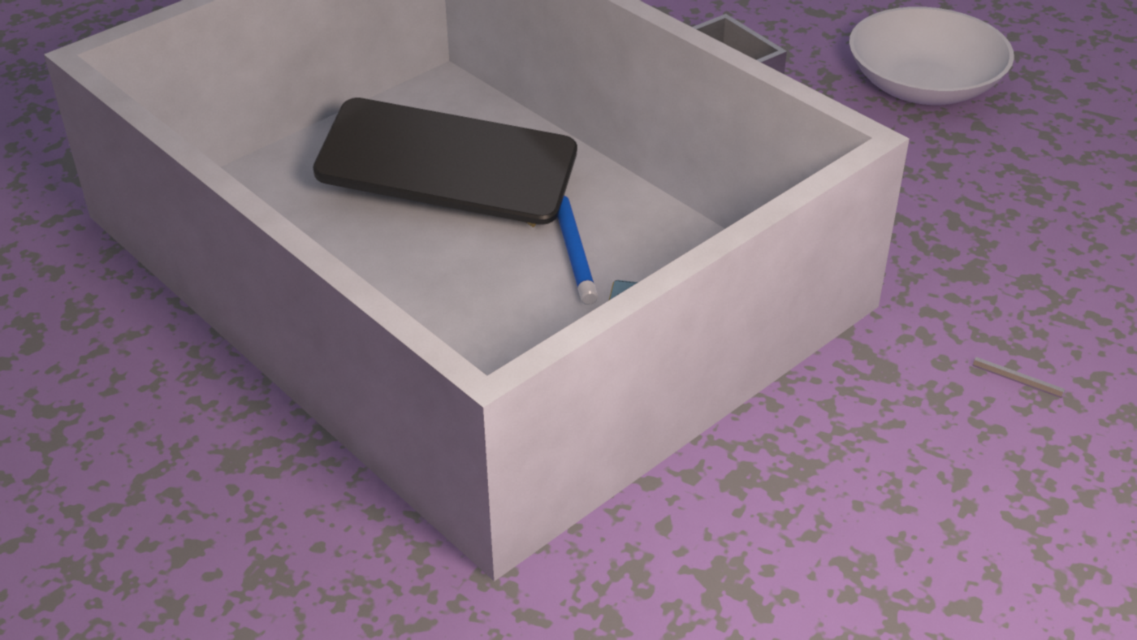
- lens-to-phone at [447, 160] distance: 92cm.
- further back: the bowl at [930, 54] or the pen at [577, 253]: The bowl.
- sensor-to-point [926, 307] distance: 85cm.
